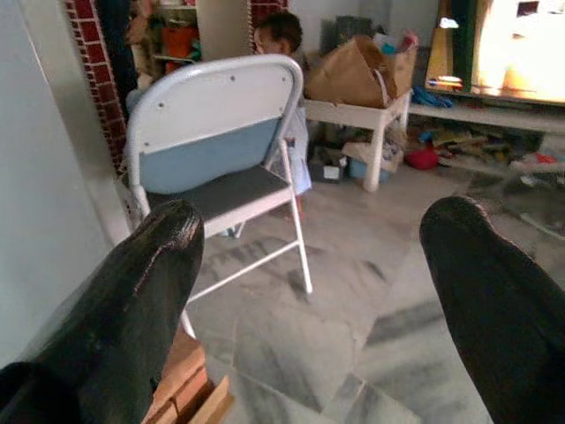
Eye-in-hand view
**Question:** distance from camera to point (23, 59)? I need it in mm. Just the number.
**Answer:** 434

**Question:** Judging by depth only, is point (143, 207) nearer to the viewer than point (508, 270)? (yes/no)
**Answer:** no

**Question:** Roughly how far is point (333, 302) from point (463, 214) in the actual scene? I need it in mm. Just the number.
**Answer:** 1065

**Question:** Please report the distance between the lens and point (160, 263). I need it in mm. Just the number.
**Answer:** 70

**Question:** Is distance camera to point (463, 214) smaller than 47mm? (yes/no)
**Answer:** no

